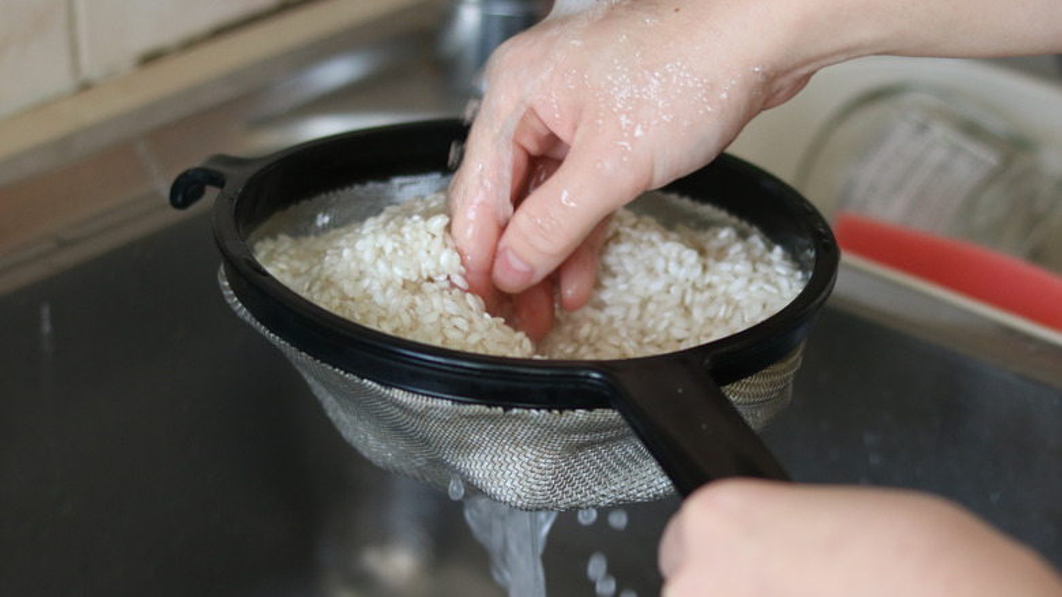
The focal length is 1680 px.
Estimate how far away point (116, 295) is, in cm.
63.7
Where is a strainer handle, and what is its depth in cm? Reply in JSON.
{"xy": [690, 424], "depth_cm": 42.0}
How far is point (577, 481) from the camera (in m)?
0.52
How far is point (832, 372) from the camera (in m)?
0.67
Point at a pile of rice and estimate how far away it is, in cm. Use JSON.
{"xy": [610, 325], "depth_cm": 55.8}
